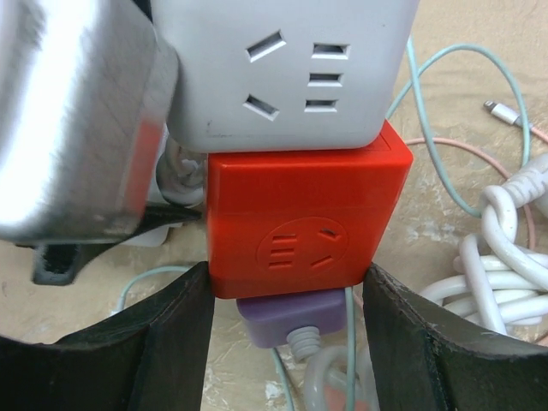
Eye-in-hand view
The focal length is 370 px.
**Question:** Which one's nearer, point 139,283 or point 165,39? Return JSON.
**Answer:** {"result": "point 165,39"}

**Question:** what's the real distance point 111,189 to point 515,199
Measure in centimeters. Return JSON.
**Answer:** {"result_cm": 18.2}

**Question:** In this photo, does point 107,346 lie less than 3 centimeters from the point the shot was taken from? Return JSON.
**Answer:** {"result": false}

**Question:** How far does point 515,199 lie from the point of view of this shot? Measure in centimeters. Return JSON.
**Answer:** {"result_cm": 17.4}

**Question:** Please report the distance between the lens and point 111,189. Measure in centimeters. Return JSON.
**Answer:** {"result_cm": 6.3}

